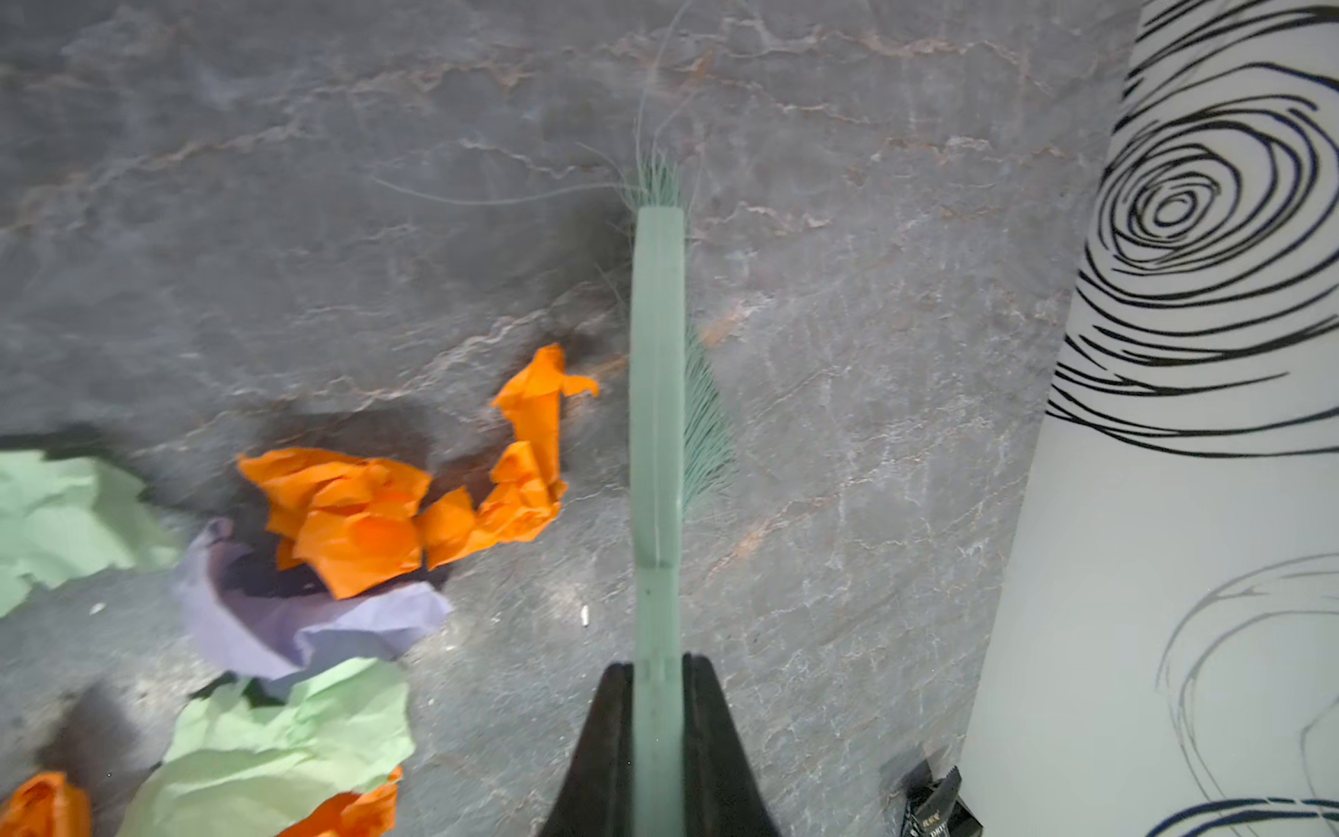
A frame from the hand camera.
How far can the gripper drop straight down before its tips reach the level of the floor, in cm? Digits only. 9.5
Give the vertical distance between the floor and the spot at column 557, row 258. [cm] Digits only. 0.0
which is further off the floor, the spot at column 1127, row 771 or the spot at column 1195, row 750 spot at column 1195, row 750
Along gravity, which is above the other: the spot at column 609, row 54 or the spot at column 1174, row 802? spot at column 1174, row 802
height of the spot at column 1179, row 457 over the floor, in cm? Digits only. 5.3
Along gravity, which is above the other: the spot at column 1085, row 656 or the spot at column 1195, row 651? spot at column 1195, row 651
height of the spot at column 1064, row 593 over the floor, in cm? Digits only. 1.5
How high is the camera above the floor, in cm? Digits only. 16.5
